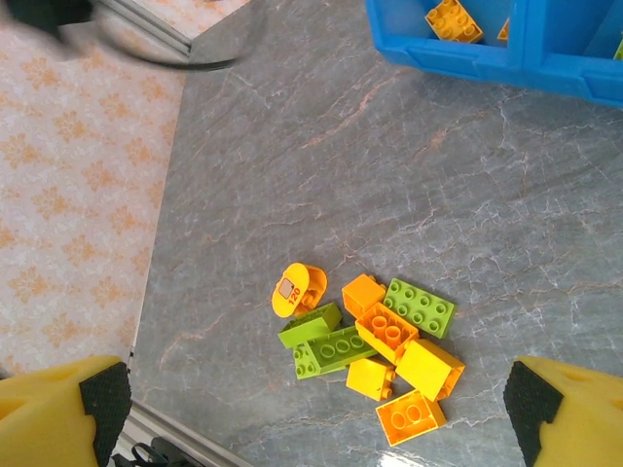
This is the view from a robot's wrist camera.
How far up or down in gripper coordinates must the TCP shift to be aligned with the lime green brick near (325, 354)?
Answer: down 182 mm
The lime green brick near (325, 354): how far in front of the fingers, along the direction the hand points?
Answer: roughly 195 mm
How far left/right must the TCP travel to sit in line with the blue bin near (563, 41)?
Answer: right 177 mm
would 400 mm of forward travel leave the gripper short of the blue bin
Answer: nope
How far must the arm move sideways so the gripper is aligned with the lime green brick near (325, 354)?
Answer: right 9 mm
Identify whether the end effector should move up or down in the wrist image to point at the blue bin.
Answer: up
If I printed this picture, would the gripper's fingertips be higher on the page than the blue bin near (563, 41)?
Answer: nope
